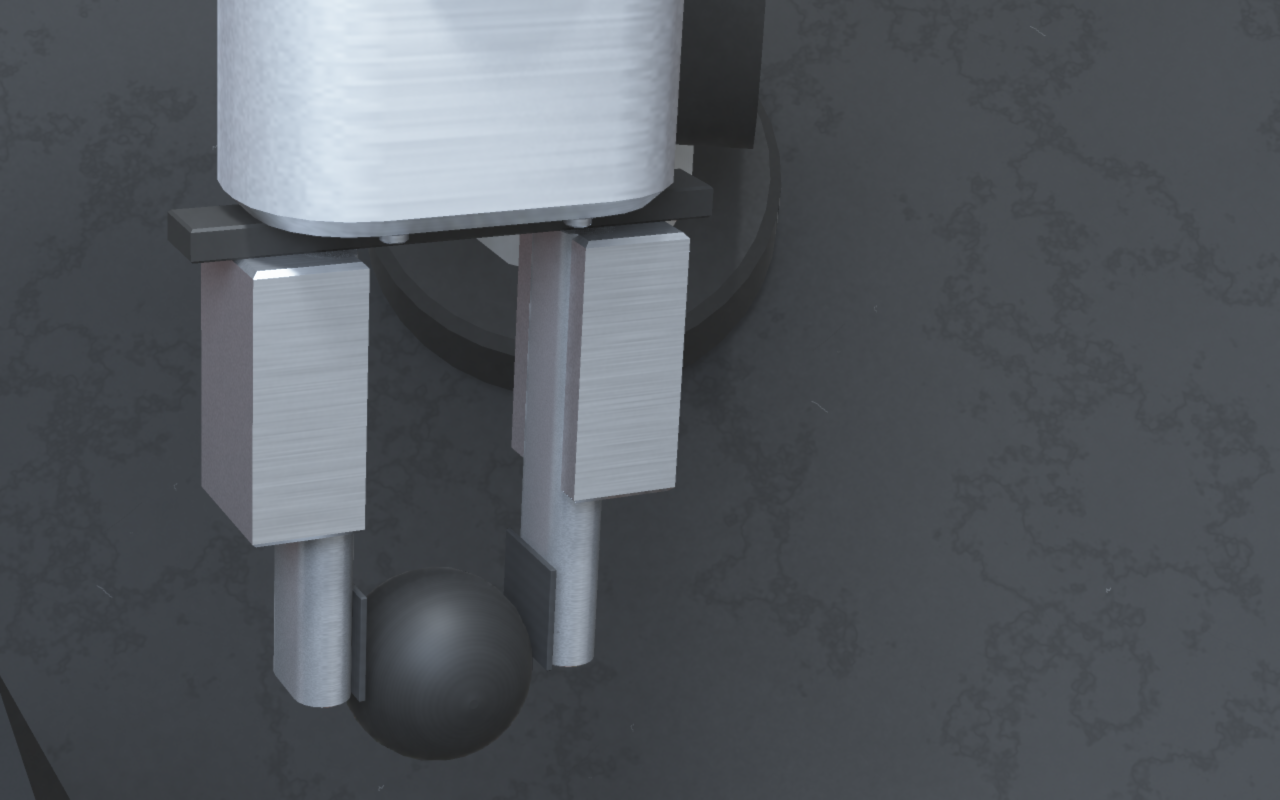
**The spot at pixel column 263, row 31 or the spot at pixel column 1188, row 454, farther from camera?**
Of the spot at pixel column 263, row 31 and the spot at pixel column 1188, row 454, the one farther from the camera is the spot at pixel column 1188, row 454.

**what depth is the spot at pixel column 1221, row 161 at
(in m)**
The spot at pixel column 1221, row 161 is at a depth of 0.98 meters.

**Quick sanity check: the ball at column 442, row 664 more than 0.9 meters out from the camera?**
No

